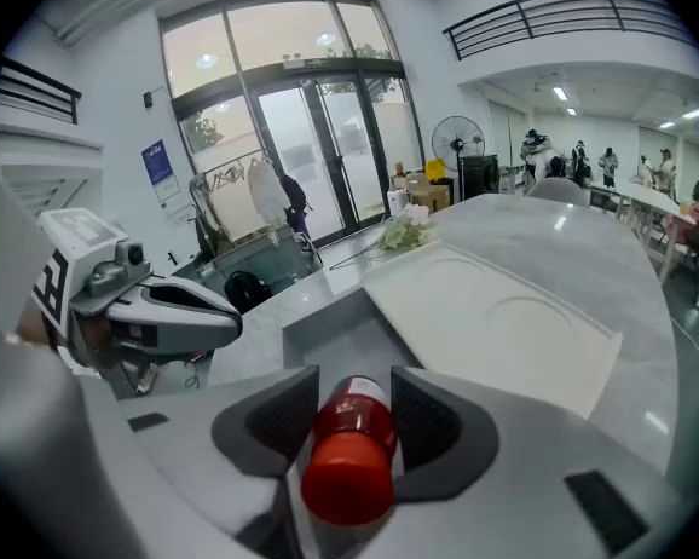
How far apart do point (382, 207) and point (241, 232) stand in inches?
88.87

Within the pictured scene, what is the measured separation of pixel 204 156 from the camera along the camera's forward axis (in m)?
1.644

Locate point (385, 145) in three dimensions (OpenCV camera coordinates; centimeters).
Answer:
(57.3, -218.8, 254.3)

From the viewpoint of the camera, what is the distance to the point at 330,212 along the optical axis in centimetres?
266.7

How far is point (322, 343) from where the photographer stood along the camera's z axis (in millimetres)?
254

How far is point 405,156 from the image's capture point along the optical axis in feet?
9.046

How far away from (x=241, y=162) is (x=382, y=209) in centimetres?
226.1

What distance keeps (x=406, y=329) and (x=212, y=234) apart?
2407 mm

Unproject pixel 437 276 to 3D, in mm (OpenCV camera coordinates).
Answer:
(104, -3, 202)

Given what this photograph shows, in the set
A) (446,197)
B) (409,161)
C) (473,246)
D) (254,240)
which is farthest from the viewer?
(409,161)

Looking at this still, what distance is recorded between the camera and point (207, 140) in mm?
1579

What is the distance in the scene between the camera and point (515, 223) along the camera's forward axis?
1.291 feet

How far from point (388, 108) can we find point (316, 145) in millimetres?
1455

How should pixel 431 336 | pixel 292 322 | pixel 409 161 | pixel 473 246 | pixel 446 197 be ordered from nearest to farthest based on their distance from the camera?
1. pixel 431 336
2. pixel 292 322
3. pixel 473 246
4. pixel 446 197
5. pixel 409 161

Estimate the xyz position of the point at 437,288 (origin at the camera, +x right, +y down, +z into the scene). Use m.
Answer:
(0.095, 0.010, 0.186)

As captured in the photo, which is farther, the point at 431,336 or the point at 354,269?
the point at 354,269

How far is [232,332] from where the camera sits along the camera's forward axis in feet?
0.430

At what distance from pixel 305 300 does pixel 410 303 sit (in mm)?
251

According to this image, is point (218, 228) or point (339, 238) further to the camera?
point (339, 238)

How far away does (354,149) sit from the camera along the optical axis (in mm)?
2413

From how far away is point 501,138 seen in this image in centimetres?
268.9

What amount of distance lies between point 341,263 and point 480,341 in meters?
0.377

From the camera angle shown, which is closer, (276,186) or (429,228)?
(429,228)
